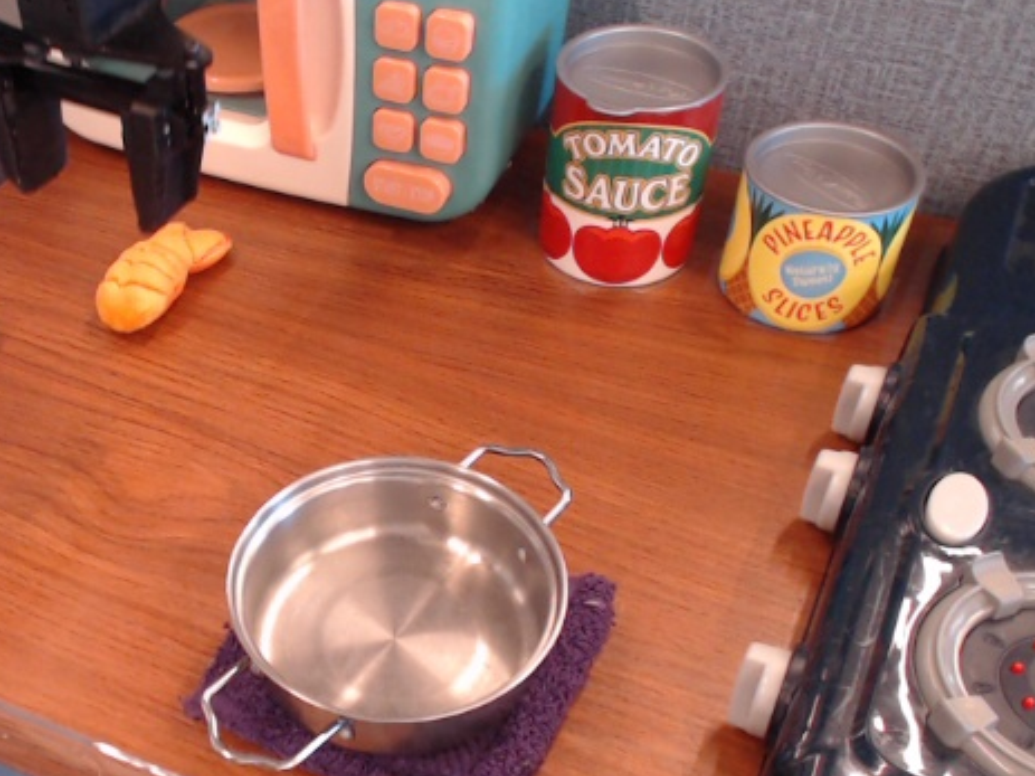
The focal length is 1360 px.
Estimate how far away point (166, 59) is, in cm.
42.5
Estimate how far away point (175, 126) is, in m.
0.441
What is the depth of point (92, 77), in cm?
45.3
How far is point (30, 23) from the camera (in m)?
0.435
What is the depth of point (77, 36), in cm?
42.9
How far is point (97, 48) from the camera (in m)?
0.431
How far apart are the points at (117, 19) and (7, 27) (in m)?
0.037
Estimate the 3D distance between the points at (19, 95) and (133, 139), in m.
0.055
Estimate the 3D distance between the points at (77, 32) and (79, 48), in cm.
0.5
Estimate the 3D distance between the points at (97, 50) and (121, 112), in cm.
2.6
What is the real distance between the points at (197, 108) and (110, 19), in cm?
3.9
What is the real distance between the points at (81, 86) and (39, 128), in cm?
4.0
